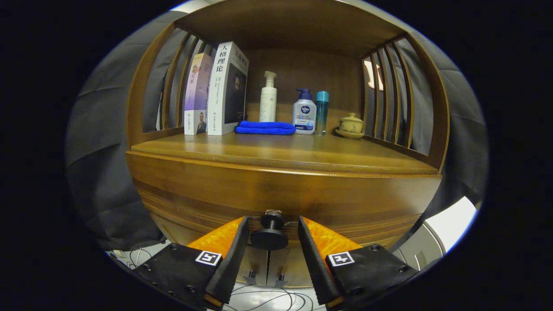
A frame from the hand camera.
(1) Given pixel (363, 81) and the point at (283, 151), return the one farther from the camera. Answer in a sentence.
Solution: Pixel (363, 81) is further.
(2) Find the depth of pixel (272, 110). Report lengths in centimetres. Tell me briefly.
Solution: Looks like 36.9 centimeters.
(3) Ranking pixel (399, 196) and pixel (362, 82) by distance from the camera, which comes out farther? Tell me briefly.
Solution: pixel (362, 82)
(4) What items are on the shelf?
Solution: Books, a folded blue cloth, two pump bottles, a teal cylindrical container, a lidded cup
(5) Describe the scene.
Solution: A wooden cabinet with slatted sides holds several items on its open shelf, including upright books, bottles, a folded blue cloth and a small lidded cup. Below the shelf is a drawer front with a dark round knob. The gripper's black and orange fingers reach in from the bottom of the view, on either side of the knob.
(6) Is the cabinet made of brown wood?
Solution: Yes, it looks like brown wood.
